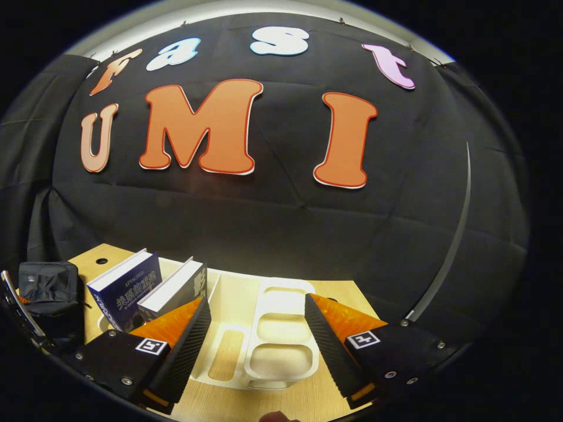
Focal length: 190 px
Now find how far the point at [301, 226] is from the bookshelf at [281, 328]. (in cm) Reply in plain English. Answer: The vector from the bookshelf at [281, 328] to the point at [301, 226] has a length of 34.7 cm.
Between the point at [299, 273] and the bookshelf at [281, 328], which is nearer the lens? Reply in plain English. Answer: In the depth comparison of the bookshelf at [281, 328] and the point at [299, 273], the closer one is the bookshelf at [281, 328].
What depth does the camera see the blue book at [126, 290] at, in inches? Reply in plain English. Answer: In camera coordinates, the blue book at [126, 290] has a depth of 7.3 in.
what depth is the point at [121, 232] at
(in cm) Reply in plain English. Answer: In camera coordinates, the point at [121, 232] has a depth of 53.6 cm.
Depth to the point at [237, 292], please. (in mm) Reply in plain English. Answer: The point at [237, 292] lies at roughly 330 mm from the camera.
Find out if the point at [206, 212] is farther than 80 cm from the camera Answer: no
